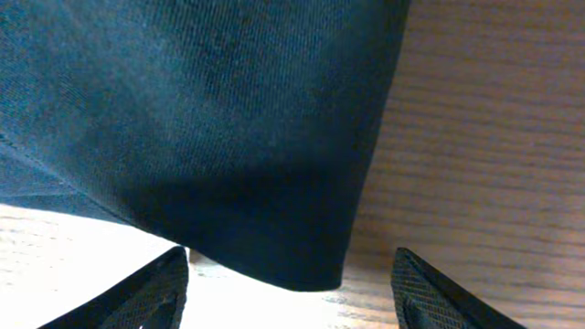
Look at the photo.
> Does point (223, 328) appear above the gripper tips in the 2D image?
no
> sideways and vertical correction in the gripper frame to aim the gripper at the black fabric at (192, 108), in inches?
1.1 inches left / 2.0 inches up
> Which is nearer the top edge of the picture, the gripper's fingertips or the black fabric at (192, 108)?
the black fabric at (192, 108)
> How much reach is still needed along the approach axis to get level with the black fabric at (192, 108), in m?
about 0.012 meters
